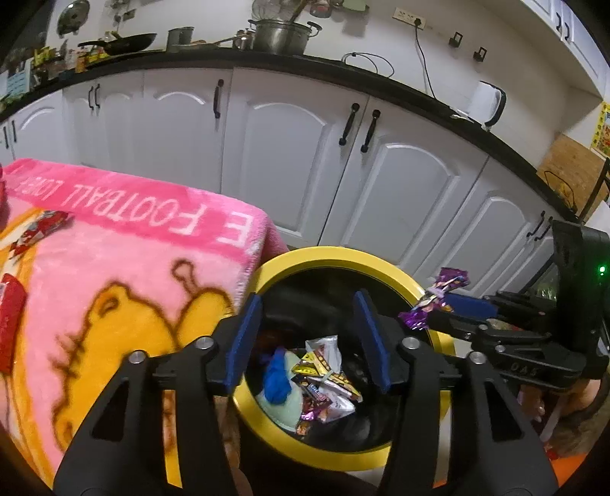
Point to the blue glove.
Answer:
[276, 376]

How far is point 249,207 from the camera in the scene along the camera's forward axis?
0.268 m

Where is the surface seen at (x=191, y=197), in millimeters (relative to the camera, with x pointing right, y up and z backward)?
(-135, 54, -254)

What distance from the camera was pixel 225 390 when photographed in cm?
6.1

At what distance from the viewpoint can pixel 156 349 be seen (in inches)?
4.92

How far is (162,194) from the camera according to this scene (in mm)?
244

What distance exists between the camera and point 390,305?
31.8 centimetres

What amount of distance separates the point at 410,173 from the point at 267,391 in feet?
2.076

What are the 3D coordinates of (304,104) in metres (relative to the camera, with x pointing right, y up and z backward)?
(-0.001, 0.369, -0.551)

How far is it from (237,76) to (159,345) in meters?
0.676

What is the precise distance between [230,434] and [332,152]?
65.3 centimetres

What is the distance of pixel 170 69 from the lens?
1.689ft

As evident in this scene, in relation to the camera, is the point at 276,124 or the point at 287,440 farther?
the point at 276,124

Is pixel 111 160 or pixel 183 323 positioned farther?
pixel 111 160

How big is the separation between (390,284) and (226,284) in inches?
8.84

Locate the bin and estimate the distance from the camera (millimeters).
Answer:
[343, 259], 310 millimeters

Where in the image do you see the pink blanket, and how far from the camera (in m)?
[114,267], 0.158 m

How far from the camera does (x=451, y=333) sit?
142 mm

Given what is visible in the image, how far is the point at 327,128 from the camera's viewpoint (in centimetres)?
58.2

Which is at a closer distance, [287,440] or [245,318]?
[245,318]
